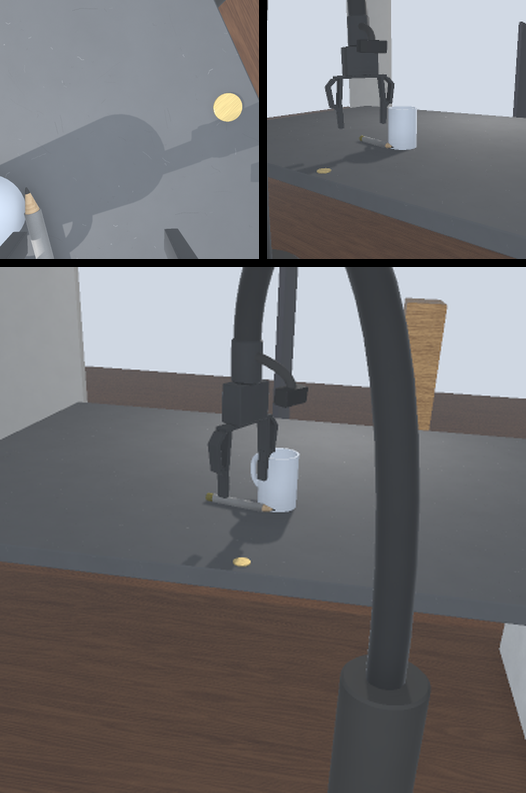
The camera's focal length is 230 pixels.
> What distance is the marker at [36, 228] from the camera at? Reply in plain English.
Roughly 19.8 centimetres from the viewpoint.
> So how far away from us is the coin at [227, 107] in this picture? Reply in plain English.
The camera is 21.1 centimetres from the coin at [227, 107].
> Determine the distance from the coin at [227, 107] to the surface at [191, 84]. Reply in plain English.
About 3.7 centimetres, straight-line.
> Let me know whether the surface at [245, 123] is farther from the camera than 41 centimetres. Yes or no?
No.
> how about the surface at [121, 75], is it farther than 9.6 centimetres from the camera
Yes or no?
Yes.
